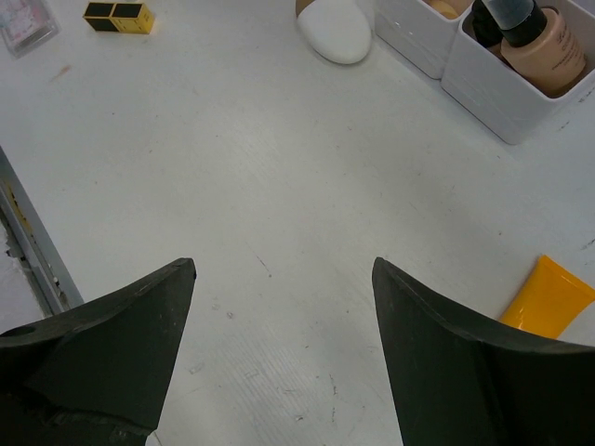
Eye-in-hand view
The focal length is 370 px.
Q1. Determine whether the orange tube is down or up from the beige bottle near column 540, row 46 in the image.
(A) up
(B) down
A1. B

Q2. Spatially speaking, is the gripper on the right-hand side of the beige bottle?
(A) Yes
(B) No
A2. B

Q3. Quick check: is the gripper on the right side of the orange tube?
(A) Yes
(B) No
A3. B

